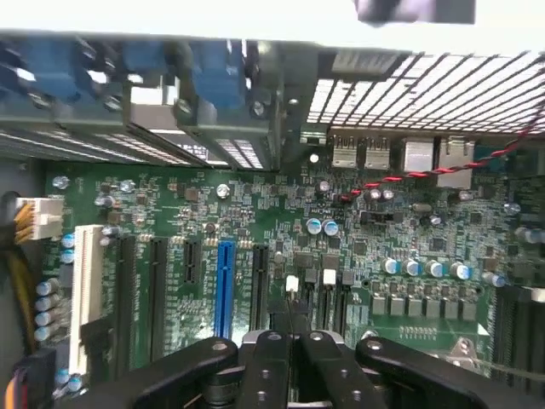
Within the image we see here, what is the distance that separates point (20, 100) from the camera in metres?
0.092

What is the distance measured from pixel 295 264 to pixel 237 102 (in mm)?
129

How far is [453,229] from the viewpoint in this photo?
199mm

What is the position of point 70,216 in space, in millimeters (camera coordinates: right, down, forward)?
(-125, 5, 206)

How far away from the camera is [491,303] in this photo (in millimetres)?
198

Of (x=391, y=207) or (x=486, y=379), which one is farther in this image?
(x=391, y=207)

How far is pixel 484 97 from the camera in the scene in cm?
10.5

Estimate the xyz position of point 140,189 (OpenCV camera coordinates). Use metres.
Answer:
(-0.080, -0.012, 0.205)

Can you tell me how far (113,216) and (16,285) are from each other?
6.6cm

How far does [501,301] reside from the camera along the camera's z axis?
0.196 m

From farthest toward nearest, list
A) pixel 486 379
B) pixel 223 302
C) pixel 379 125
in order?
pixel 223 302 > pixel 379 125 > pixel 486 379

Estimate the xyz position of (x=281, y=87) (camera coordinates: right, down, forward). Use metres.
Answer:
(0.003, -0.035, 0.095)

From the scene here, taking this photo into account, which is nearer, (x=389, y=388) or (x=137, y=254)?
(x=389, y=388)

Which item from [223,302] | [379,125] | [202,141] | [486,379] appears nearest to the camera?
[486,379]

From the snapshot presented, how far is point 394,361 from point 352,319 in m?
0.111

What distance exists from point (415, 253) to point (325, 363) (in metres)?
0.130

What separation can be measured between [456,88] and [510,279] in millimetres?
151

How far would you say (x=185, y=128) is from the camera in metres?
0.097

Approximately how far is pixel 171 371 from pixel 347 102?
104 mm

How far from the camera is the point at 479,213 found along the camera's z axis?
19.7cm

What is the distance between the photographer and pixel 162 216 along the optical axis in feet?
0.671

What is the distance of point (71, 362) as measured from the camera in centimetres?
19.2

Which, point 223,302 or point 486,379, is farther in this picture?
point 223,302
